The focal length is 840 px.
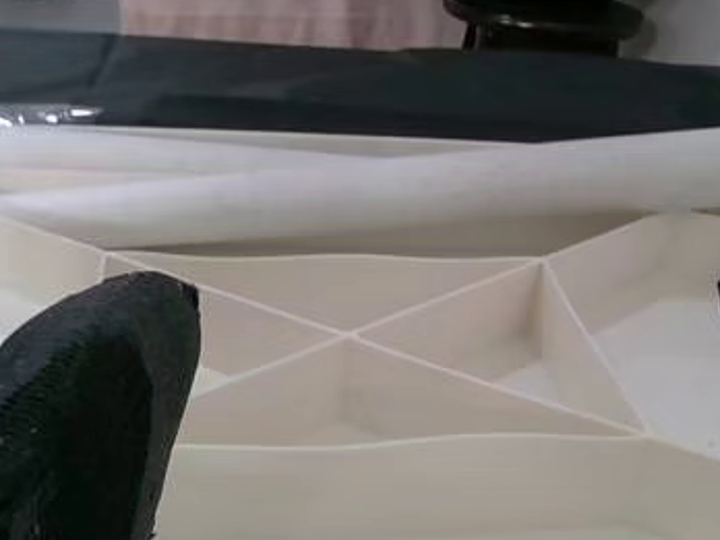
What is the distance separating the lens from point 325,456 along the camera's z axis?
229 millimetres

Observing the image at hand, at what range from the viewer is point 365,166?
354mm

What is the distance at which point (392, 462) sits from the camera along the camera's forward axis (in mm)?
231

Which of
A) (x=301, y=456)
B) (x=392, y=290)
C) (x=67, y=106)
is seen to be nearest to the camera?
(x=301, y=456)

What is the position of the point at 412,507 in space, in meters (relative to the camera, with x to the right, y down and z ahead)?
(0.014, 0.062, 0.226)

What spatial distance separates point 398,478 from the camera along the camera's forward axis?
22.9cm

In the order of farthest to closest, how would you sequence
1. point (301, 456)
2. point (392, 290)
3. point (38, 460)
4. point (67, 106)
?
1. point (67, 106)
2. point (392, 290)
3. point (301, 456)
4. point (38, 460)

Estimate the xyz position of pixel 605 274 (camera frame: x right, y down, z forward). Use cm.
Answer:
(9.7, 0.2, 33.0)

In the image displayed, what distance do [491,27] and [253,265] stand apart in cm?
77.5

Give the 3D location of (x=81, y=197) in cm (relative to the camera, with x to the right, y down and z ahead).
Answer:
(-10.9, -2.9, 33.7)

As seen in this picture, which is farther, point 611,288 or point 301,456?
point 611,288

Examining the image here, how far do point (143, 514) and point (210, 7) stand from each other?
4.060 feet

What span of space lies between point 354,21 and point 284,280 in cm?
102.2

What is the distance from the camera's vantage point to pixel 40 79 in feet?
1.83

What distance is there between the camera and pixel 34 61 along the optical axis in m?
0.60

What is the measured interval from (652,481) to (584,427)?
2.3cm

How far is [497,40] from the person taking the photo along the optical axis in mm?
1020

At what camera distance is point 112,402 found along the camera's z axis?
8.0 cm

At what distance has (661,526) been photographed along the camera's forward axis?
0.759ft

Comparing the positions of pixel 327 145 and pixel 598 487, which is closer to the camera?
pixel 598 487

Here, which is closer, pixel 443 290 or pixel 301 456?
pixel 301 456

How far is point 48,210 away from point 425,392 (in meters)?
0.17

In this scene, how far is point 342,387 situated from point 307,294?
0.184ft
